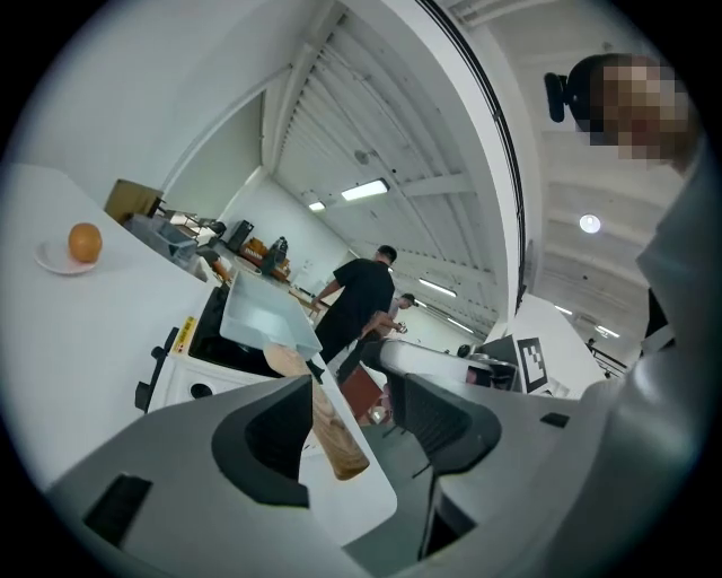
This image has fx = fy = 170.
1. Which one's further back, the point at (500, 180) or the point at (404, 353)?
Between the point at (404, 353) and the point at (500, 180), the one that lies farther from the camera is the point at (500, 180).
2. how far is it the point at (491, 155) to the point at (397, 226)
Measured point to point, the point at (491, 155) and the point at (397, 226) are 2.52 meters apart.
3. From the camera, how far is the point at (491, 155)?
In camera coordinates, the point at (491, 155) has a depth of 0.95 meters.
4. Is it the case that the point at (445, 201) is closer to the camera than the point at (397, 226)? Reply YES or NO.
YES.
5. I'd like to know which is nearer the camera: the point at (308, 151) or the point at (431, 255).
In the comparison between the point at (308, 151) and the point at (431, 255), the closer to the camera is the point at (308, 151).
